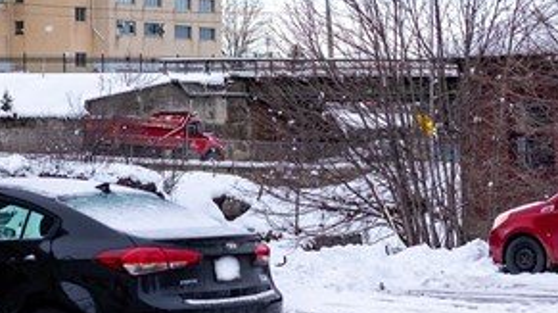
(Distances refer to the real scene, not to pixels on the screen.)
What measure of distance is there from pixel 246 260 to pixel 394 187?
17493mm

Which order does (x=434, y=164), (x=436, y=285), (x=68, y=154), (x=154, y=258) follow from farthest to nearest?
(x=68, y=154) → (x=434, y=164) → (x=436, y=285) → (x=154, y=258)

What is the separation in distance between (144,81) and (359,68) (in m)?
39.5

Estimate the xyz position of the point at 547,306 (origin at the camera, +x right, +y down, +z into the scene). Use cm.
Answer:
(282, 157, 1550)

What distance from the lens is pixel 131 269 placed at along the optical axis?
1045 centimetres

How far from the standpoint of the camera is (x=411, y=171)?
28.3 meters

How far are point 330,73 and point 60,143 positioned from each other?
1684 cm

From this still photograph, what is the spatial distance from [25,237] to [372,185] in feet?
60.3

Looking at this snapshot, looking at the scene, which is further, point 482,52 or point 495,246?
point 482,52

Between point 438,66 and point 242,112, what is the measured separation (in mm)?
33781

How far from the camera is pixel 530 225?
782 inches

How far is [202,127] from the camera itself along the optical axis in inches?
2430

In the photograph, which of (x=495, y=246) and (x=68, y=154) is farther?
(x=68, y=154)

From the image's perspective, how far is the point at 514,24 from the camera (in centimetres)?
2886

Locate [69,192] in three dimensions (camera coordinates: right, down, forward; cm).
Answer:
(-160, 28, 1137)

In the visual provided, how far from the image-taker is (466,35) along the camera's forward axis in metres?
28.5

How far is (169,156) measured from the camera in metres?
43.6

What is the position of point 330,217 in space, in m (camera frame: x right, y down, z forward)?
(1.06, 1.26, 30.32)

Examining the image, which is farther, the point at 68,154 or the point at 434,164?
the point at 68,154

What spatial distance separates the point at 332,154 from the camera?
1148 inches

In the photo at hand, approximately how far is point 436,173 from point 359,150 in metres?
1.58

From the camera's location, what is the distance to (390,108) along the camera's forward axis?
28.3 meters

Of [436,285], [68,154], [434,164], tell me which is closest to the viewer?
[436,285]
